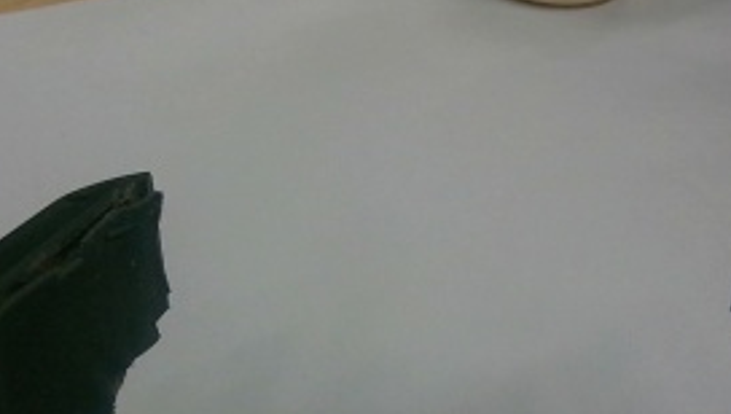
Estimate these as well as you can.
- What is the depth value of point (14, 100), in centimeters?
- 29.0 centimeters
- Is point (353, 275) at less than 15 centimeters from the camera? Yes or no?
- no
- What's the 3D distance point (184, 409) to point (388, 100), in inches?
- 6.7 inches
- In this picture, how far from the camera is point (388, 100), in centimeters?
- 28.6 centimeters
